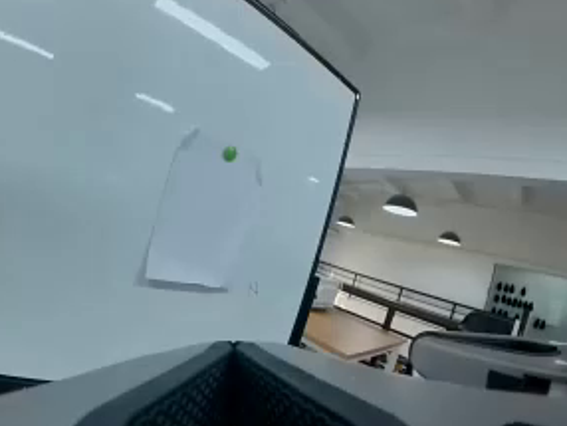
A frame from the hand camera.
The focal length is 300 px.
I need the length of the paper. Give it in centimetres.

about 29.9 cm

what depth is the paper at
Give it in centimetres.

about 59.1 cm

